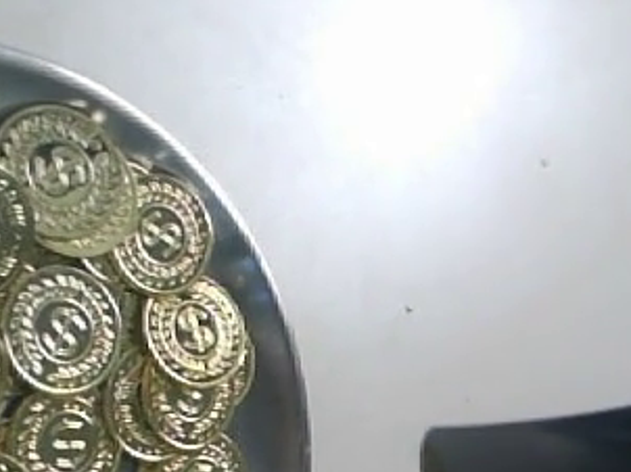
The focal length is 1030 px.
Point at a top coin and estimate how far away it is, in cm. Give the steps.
Position in the image: (57, 149)
Endpoints: (32, 108), (109, 249)
Apparent span = √((109 - 32)² + (249 - 108)²) = 161 px
Actual span ≈ 4.0 cm
Distance from the camera = focal length · actual span / apparent span = 1030 · 4.0 / 161 = 25.6 cm
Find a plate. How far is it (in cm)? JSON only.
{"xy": [270, 427], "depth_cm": 32.4}
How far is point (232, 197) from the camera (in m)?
0.329
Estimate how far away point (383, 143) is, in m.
0.393
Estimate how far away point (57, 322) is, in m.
0.268
